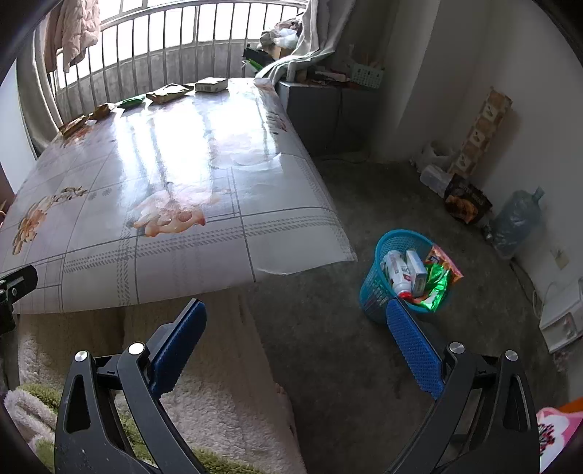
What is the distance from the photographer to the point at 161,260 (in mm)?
159

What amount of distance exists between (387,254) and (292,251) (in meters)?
0.494

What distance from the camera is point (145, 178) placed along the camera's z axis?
0.218m

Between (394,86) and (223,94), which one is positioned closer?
(223,94)

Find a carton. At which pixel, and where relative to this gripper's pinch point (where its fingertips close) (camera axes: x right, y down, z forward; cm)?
[416,271], offset (30.4, 4.1, 38.8)

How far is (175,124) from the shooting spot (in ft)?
1.043

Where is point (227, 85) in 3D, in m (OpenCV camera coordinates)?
(-0.183, -0.402, 0.461)

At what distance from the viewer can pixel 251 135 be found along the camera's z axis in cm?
31.0

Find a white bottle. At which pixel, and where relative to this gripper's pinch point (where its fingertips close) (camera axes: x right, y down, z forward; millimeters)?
(398, 272), offset (265, 46, 422)

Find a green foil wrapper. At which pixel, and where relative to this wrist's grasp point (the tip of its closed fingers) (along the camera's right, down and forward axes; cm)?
[436,282], offset (37.2, 7.6, 38.6)

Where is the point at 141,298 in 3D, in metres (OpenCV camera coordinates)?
(-0.125, 0.046, 0.144)

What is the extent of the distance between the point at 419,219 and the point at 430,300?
2.007 ft

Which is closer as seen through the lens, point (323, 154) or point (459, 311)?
point (459, 311)

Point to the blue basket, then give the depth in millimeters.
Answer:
(375, 287), 554 millimeters

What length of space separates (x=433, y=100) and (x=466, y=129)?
1.265ft

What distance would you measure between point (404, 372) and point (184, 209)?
0.667m

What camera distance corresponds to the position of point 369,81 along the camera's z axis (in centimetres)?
95.0

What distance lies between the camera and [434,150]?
1.308 metres

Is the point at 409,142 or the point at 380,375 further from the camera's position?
the point at 409,142

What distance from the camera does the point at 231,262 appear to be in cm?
17.3

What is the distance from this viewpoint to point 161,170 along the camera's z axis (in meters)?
0.230
